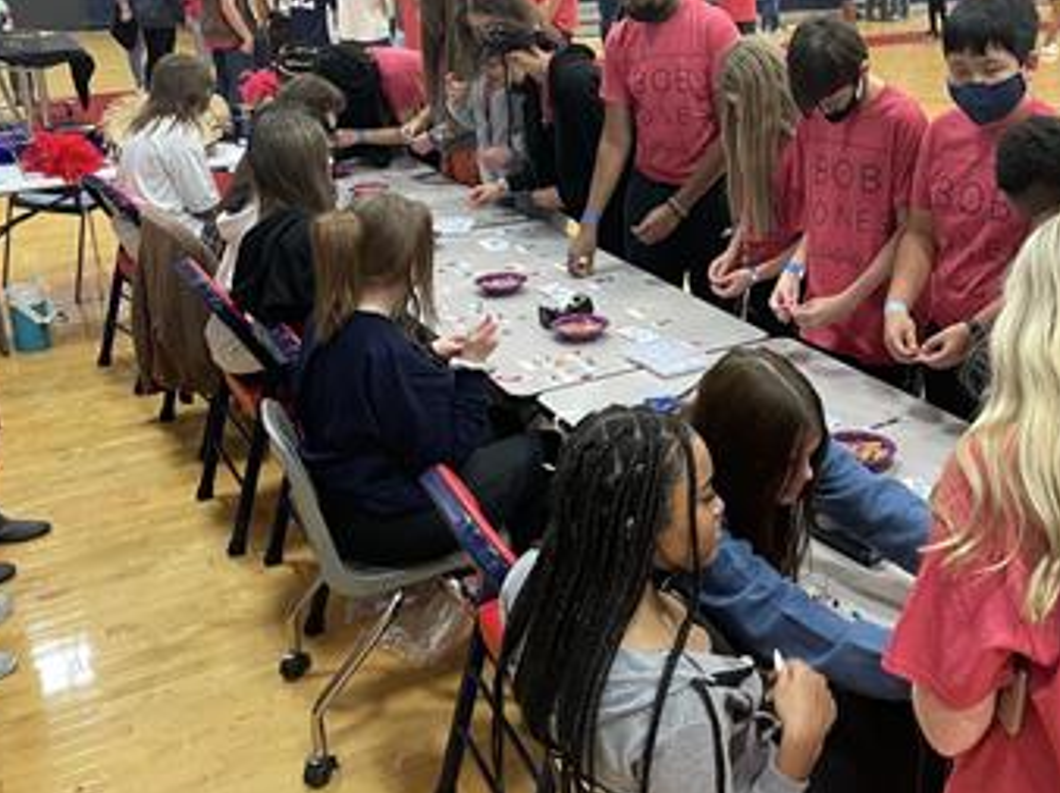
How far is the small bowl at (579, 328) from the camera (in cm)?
316.0
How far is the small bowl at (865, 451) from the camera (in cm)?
240.6
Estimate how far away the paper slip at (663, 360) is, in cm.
300.2
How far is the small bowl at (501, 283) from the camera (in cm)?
352.7
